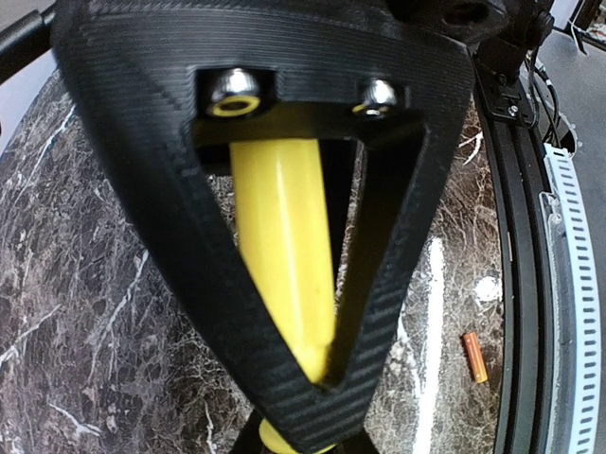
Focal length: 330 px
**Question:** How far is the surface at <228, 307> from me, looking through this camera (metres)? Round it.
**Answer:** That's 0.04 m.

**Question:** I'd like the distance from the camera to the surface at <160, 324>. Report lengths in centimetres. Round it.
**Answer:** That's 26 cm.

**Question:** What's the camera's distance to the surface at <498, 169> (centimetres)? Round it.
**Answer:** Estimated at 29 cm.

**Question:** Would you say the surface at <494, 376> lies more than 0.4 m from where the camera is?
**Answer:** Nope

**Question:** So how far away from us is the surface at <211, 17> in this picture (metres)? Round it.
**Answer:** That's 0.03 m.

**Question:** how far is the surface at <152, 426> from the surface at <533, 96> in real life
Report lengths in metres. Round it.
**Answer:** Estimated: 0.55 m.

